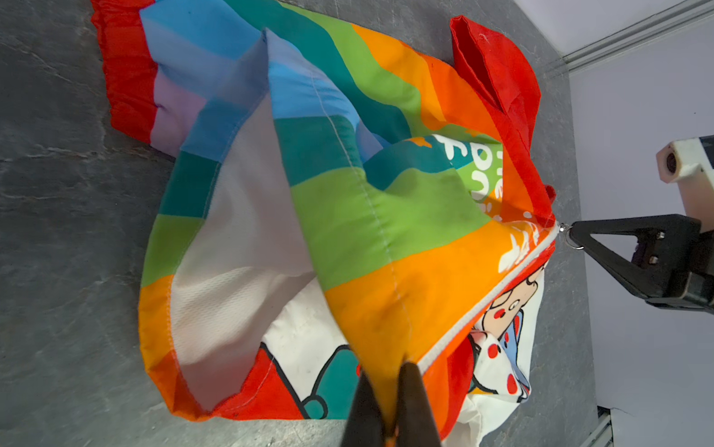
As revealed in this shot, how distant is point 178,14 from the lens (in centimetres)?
17.2

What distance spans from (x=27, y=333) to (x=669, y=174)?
1.430 ft

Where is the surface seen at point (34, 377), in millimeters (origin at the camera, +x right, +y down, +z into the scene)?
(-142, 63, 152)

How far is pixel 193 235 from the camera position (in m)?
0.158

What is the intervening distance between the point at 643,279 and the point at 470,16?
36.3 cm

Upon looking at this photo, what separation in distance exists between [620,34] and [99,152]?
86.7 centimetres

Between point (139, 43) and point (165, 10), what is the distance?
0.022 m

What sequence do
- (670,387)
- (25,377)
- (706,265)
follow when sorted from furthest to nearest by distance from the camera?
(670,387)
(706,265)
(25,377)

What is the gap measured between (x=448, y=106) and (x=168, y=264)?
0.260 meters

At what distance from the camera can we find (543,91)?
0.539 m

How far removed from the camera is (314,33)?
0.223m

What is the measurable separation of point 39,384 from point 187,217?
0.298ft

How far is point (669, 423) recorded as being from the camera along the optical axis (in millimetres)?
520

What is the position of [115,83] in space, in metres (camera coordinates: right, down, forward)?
(-0.126, -0.069, 0.170)

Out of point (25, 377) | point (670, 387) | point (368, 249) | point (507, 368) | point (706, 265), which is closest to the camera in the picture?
point (368, 249)

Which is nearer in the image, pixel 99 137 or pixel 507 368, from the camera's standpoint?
pixel 99 137

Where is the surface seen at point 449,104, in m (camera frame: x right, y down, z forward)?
(0.093, -0.111, 0.294)

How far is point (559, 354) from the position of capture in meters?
0.476

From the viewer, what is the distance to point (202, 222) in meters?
0.159

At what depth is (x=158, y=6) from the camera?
170 millimetres

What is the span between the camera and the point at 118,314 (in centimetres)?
16.9

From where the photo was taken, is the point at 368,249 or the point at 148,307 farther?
the point at 148,307

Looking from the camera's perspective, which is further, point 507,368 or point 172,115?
point 507,368
